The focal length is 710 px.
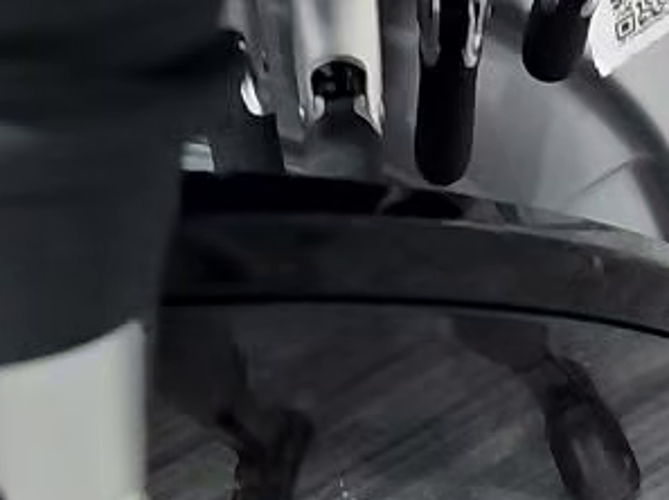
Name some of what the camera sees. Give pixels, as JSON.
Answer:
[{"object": "door", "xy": [469, 435]}]

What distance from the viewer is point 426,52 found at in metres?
0.139

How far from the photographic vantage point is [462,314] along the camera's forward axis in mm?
120

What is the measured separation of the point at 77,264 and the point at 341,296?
54 mm

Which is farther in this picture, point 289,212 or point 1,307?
point 289,212

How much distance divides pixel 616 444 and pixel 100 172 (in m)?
0.152

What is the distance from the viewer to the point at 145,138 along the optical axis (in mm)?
62

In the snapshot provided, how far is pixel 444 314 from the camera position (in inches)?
4.68

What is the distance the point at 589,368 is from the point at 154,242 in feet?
0.327

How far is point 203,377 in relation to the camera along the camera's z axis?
12.0 cm

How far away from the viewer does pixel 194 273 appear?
0.332 feet

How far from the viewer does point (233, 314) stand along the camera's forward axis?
0.358 ft

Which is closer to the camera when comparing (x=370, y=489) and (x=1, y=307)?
(x=1, y=307)

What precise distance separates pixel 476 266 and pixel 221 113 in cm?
6.0

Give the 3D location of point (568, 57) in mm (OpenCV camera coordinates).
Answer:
(48, -39, 143)

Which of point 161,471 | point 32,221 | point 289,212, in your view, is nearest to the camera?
point 32,221

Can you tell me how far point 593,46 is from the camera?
16.9 centimetres

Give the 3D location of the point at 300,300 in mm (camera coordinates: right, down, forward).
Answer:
(-5, 8, 110)
